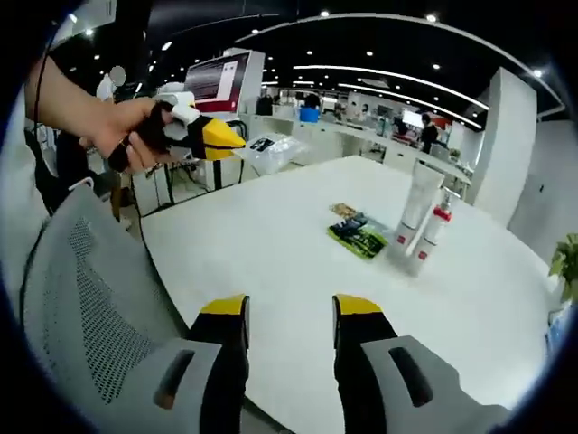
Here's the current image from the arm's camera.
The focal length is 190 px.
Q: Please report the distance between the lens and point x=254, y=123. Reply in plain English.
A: In this image, the depth of point x=254, y=123 is roughly 3.447 metres.
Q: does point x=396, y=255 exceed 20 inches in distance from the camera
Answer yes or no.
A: No
